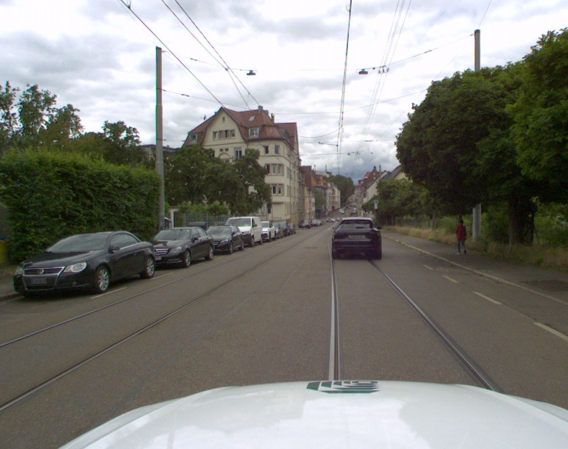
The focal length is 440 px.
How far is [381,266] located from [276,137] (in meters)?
59.8

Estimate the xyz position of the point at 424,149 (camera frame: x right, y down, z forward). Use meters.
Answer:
(5.10, -2.68, 15.03)

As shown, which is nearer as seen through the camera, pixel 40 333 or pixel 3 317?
pixel 40 333

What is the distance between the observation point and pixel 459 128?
44.1 ft

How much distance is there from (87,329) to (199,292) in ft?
10.5

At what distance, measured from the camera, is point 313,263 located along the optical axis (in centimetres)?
1565

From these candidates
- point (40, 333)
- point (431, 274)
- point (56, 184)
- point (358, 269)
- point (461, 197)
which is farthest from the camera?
point (461, 197)

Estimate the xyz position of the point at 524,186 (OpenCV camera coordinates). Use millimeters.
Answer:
(7787, -1217, 13122)

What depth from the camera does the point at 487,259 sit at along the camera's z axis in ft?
51.2

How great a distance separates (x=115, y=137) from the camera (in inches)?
2579

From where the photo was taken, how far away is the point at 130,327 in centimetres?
671

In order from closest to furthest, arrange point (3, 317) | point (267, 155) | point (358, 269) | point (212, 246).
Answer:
point (3, 317) < point (358, 269) < point (212, 246) < point (267, 155)

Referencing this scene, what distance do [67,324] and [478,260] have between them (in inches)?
534

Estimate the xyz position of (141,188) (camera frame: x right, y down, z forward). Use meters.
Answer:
(-6.50, -1.71, 21.46)

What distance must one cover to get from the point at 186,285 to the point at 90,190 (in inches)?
327

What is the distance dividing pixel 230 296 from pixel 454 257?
1152 centimetres

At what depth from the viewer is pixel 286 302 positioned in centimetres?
820

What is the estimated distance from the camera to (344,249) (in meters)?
16.1

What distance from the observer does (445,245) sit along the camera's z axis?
25.1 metres

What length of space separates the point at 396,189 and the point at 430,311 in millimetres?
41612

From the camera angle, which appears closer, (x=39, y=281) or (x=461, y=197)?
(x=39, y=281)

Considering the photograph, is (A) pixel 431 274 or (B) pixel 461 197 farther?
(B) pixel 461 197

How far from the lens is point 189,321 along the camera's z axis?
6.96m
